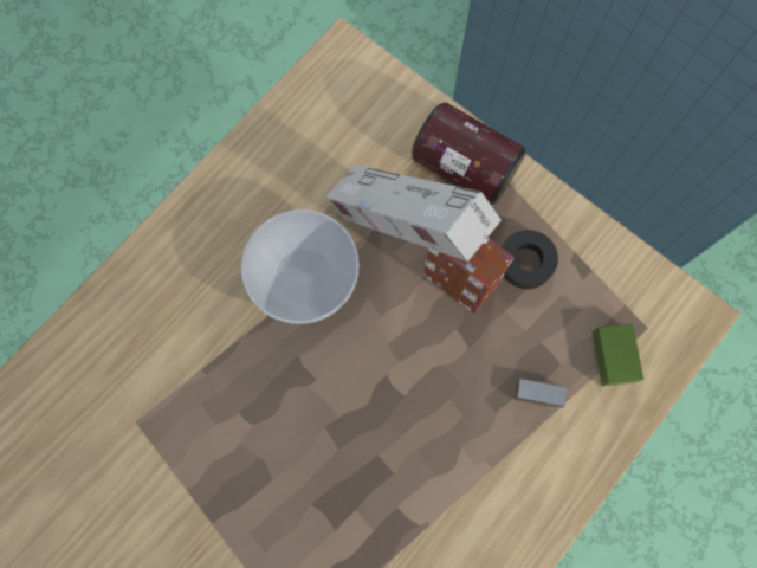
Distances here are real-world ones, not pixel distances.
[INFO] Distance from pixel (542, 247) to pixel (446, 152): 15.1 cm
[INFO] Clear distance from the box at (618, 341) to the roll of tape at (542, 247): 7.4 cm
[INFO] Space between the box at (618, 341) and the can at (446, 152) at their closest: 17.5 cm
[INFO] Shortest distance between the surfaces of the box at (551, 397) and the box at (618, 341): 4.2 cm
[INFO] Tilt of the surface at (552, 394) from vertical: 90°
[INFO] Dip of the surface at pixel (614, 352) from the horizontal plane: 0°
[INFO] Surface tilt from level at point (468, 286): 90°
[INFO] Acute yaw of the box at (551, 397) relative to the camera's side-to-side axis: 11°
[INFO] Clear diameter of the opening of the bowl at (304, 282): 12.1 cm
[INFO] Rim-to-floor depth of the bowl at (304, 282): 4.3 cm
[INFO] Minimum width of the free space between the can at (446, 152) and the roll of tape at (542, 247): 3.9 cm
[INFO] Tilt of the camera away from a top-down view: 15°
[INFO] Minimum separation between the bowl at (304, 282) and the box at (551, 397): 20.0 cm
